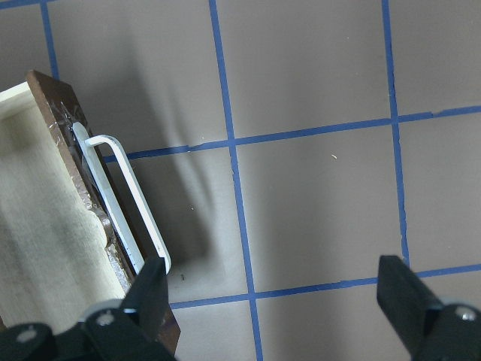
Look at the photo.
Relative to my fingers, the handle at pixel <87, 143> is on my left.
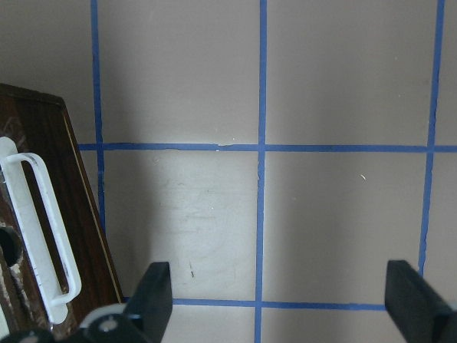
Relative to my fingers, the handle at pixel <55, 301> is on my left.
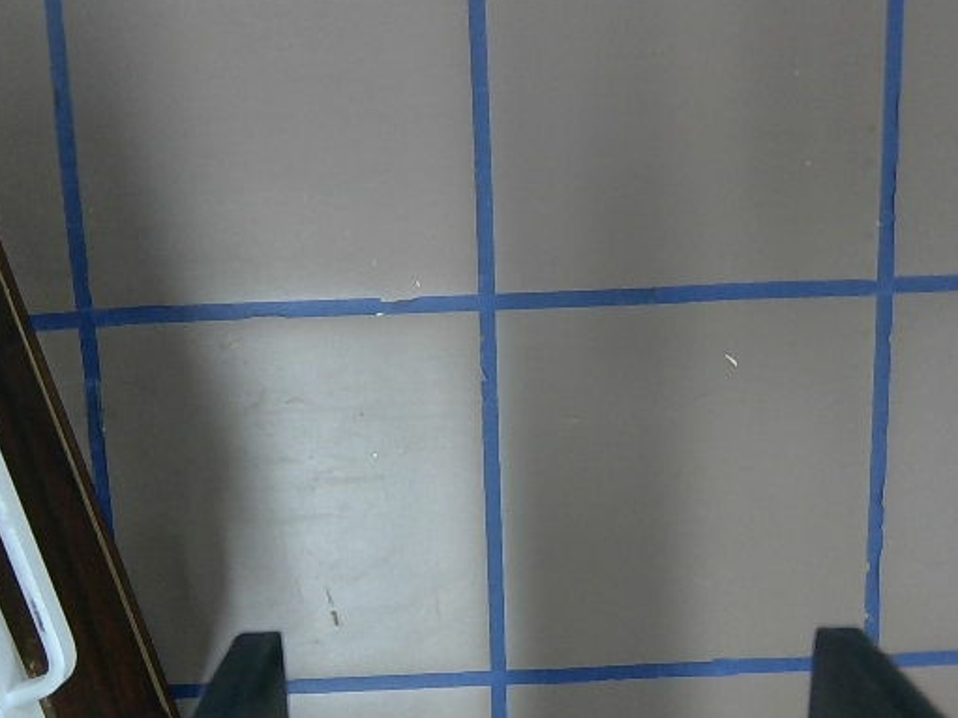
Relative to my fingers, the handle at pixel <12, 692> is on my left.
